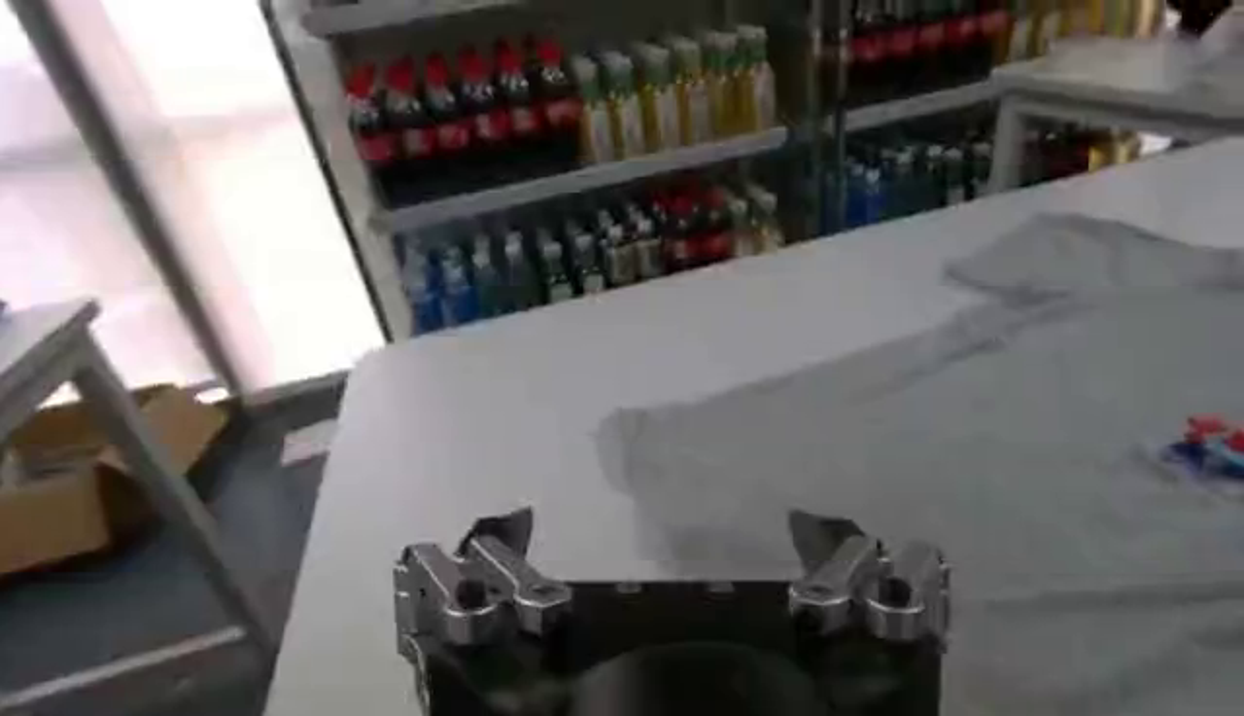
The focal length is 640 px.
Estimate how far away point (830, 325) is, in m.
0.527
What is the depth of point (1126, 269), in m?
0.528
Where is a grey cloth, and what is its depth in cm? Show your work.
Pixel: (957, 438)
Endpoints: (605, 466), (1151, 466)
Size in the image = 1151 − 605 = 546 px
Actual size ≈ 30.9 cm
Distance from the camera = focal length × actual size / size in the image = 640 × 30.9 / 546 = 36.2 cm
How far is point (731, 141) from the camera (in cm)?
134.5
